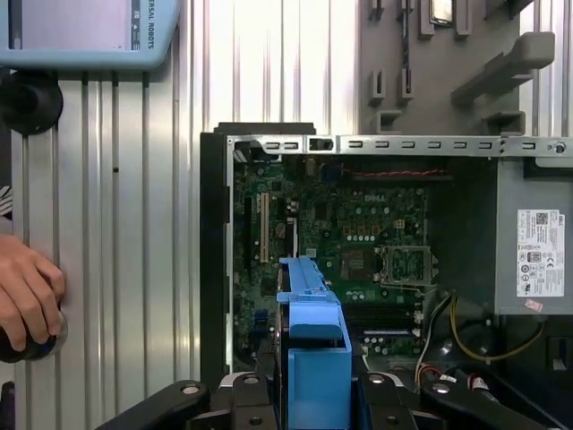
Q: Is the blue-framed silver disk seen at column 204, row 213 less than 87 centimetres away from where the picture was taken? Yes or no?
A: Not in this picture.
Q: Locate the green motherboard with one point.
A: column 376, row 243
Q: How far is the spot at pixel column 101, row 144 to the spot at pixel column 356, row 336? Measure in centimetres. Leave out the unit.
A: 41.3
